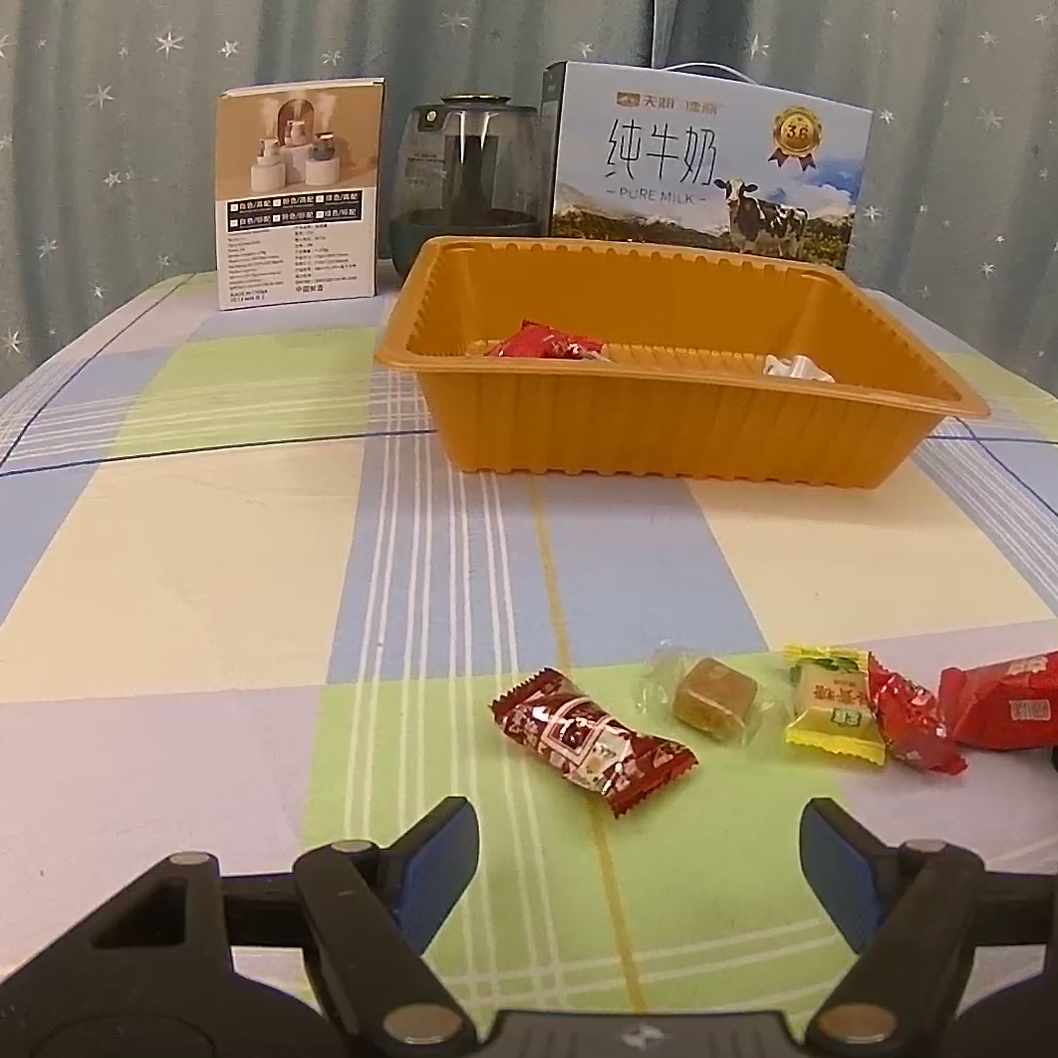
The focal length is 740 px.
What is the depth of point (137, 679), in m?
0.20
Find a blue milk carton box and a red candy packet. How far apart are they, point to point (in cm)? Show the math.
Blue milk carton box: pixel (652, 154), depth ≈ 51.5 cm
Red candy packet: pixel (547, 712), depth ≈ 20.2 cm
Difference in the image plane ≈ 41.0 cm
Depth difference = 51.5 - 20.2 = 31.3 cm
Distance = √(difference in the image plane² + depth difference²) = √(41.0² + 31.3²) = 51.6 cm
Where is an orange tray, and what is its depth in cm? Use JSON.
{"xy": [685, 401], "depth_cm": 30.0}
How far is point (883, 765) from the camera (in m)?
0.22
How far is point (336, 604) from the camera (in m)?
0.25
